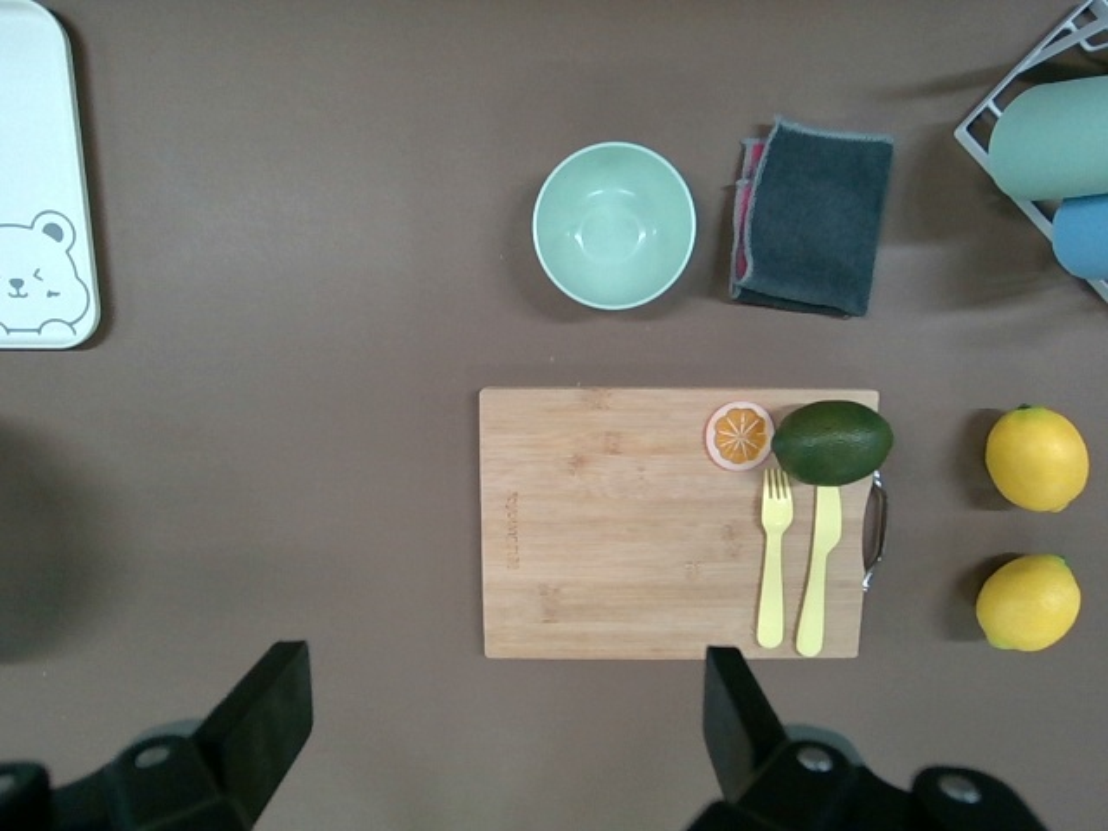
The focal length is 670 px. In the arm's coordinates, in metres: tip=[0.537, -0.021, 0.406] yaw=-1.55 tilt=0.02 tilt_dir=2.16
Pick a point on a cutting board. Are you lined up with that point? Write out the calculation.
Cutting board: at (641, 520)
Going straight down, the gripper lands at: (550, 428)
Offset right in the image: about 0.076 m
Offset up in the image: about -0.079 m
Image right, in the arm's axes = (cos(yaw), sin(yaw)) = (cos(-1.55), sin(-1.55)) = (0.021, -1.000)
Image up, in the arm's axes = (-sin(yaw), cos(yaw)) = (1.000, 0.021)
Move = offset right * image right + offset up * image up = 0.076 * (0.021, -1.000) + (-0.079) * (1.000, 0.021) = (-0.077, -0.078) m
New position = tip + move = (0.537, -0.021) + (-0.077, -0.078) = (0.460, -0.099) m
Distance to move = sqrt((-0.077)^2 + (-0.078)^2) = 0.110 m
Lined up (within 0.02 m)? 0.110 >= 0.02, so no
